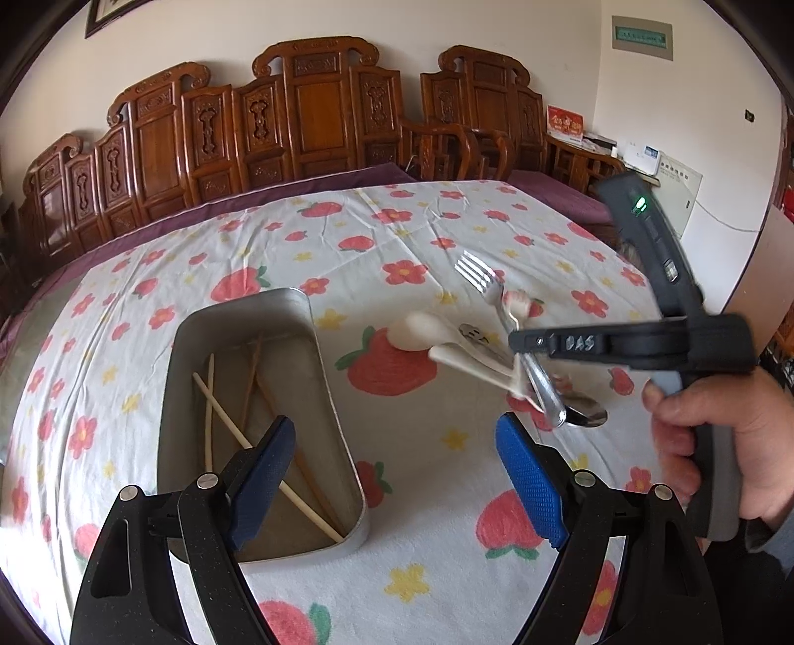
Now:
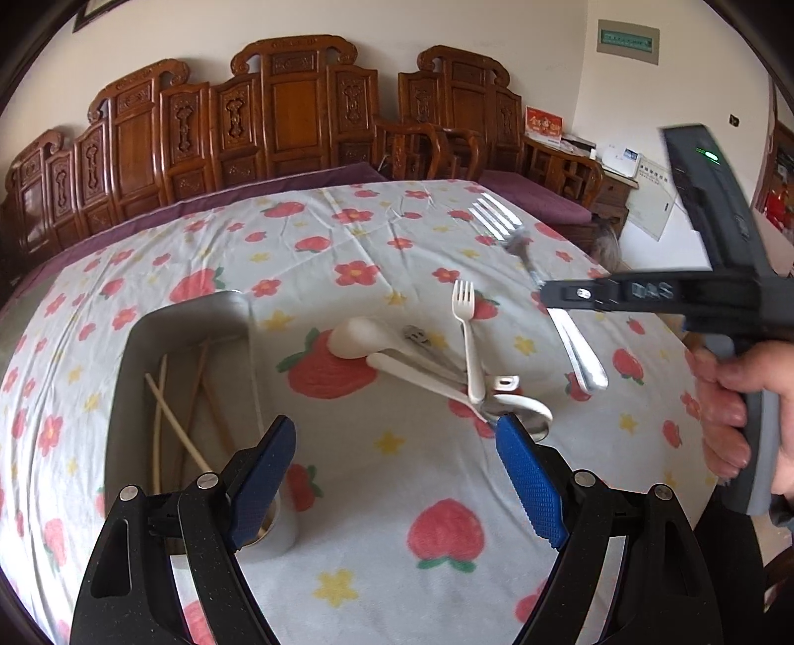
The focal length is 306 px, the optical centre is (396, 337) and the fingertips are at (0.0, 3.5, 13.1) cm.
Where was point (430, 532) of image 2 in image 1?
[496, 522]
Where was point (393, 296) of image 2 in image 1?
[444, 295]
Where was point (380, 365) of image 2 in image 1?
[443, 360]
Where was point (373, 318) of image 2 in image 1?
[432, 313]
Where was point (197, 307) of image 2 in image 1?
[246, 305]
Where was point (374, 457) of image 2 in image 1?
[441, 453]
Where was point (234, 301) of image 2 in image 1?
[289, 299]
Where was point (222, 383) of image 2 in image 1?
[277, 381]
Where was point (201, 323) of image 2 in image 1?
[250, 322]
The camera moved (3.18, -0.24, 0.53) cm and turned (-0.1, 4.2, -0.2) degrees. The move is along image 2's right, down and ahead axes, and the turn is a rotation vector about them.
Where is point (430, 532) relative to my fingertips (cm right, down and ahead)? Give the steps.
Same point in image 1: (496, 522)
Lens distortion: too large to triangulate
Depth ≈ 16.6 cm
Right of the camera ≈ 2.1 cm
Down from the camera ≈ 12.4 cm
Offset = (right, down, depth) - fingertips = (2.1, 12.4, 16.6) - (0.0, 3.5, 13.1) = (2.1, 8.9, 3.5) cm
Between the fingers? no
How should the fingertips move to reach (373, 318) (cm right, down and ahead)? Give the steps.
Same point in image 1: (432, 313)
Lens distortion: small
Without the rotation = (432, 313) rotated by (0.1, -4.2, 0.2) degrees = (410, 313)
Parallax in x = 410 - 373 = 37 px
Pixels from centre = 410 - 396 = 14 px
Depth = (focal length * move right - pixels from centre * move ahead) / parallax = (306 * 3.18 - 14 * 0.53) / 37 = (973.08 - 7.42) / 37 = 965.66 / 37 = 26.1 cm
Right of the camera = (x - centre x) * depth / focal length = (373 - 396) * 26.1 / 306 = -2.0 cm
Down from the camera = (y - centre y) * depth / focal length = (318 - 337) * 26.1 / 306 = -1.6 cm
Offset = (right, down, depth) - fingertips = (-2.0, -1.6, 26.1) - (0.0, 3.5, 13.1) = (-2.0, -5.1, 13.0) cm
Between the fingers? no
